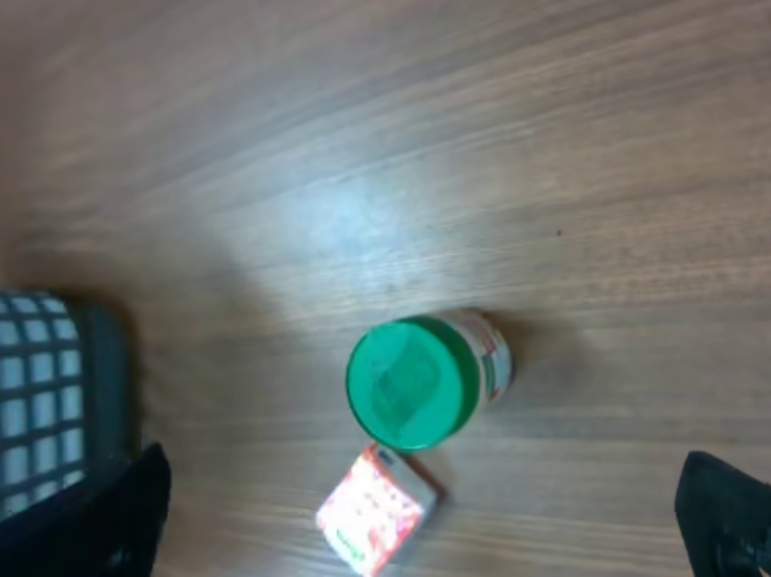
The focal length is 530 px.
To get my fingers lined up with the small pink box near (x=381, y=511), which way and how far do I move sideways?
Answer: From here, 1.1 inches to the left.
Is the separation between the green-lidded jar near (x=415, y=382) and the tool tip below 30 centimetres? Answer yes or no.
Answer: Yes
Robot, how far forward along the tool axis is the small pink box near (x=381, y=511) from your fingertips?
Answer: I'd say 6.9 inches.
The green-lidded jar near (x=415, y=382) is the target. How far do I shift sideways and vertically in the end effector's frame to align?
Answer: The gripper should go 0.2 inches to the left and 3.2 inches down.
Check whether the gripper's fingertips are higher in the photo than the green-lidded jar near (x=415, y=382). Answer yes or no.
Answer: No.
